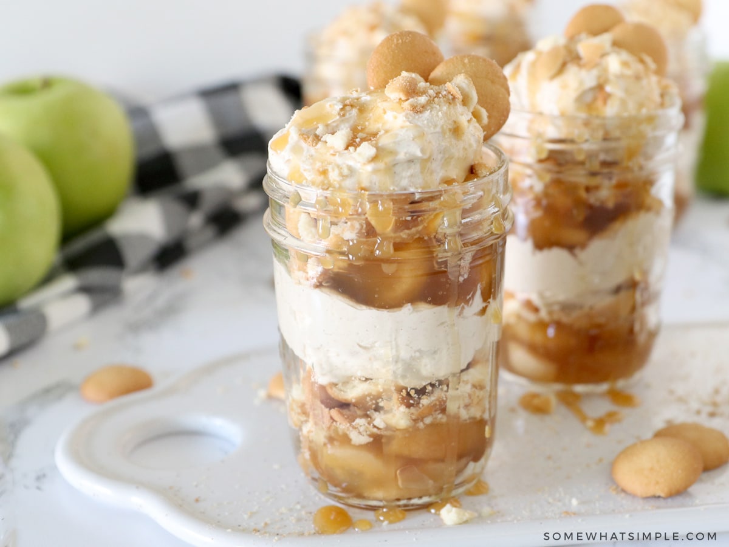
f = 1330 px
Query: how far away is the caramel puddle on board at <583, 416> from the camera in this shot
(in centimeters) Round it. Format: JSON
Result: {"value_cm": 47}
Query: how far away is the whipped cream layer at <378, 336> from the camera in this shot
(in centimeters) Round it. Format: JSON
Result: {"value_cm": 39}
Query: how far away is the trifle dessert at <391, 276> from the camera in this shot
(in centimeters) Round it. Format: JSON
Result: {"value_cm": 39}
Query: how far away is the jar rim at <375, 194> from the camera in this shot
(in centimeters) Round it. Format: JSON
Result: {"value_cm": 38}
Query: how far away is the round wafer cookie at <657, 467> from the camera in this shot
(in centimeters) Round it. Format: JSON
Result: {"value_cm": 42}
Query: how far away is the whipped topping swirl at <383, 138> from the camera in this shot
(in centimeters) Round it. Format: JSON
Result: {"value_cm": 38}
